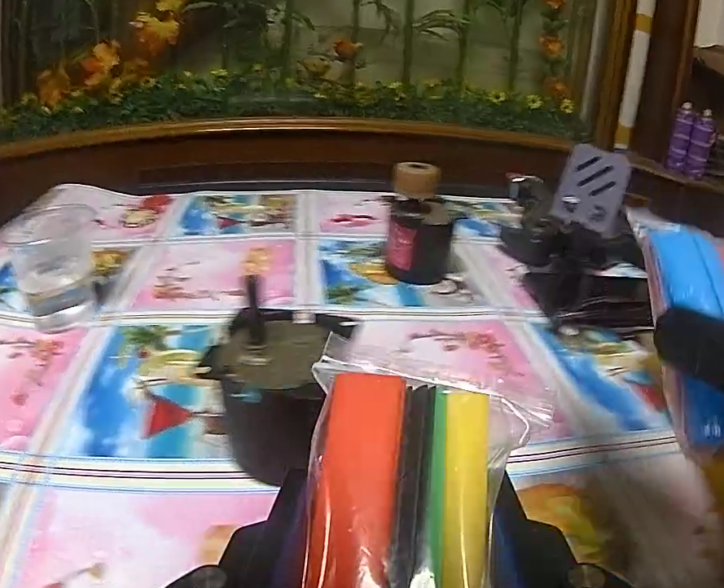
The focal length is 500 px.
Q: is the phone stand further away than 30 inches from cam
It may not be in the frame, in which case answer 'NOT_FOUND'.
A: Nope
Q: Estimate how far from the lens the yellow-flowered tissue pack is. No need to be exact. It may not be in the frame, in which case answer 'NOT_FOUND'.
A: NOT_FOUND
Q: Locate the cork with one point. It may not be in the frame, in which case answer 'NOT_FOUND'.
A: (416, 181)
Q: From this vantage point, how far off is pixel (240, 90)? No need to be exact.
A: 48 inches
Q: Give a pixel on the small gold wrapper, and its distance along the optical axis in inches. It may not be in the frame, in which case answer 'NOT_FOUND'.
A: NOT_FOUND
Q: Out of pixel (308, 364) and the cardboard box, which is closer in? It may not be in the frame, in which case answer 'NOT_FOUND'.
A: NOT_FOUND
